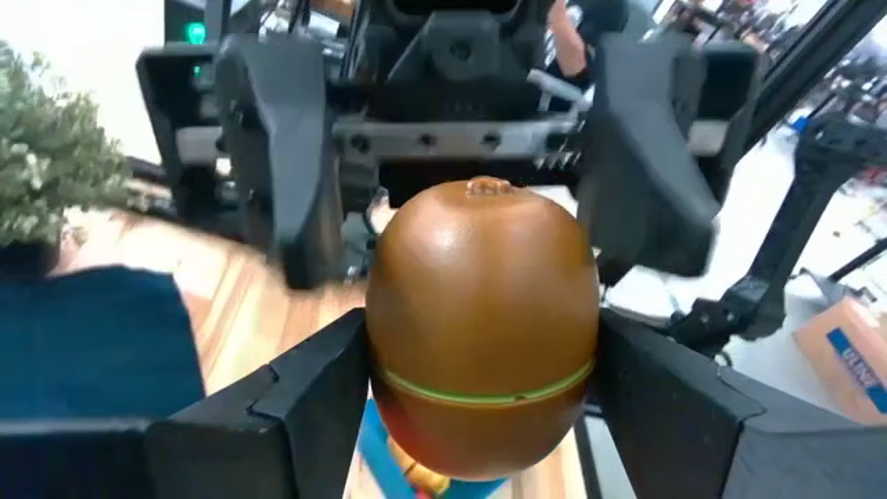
Input: Check the distance from my fingertips to the smooth brown egg-shaped toy fruit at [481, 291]. In meters, please. Number only.
Output: 0.032
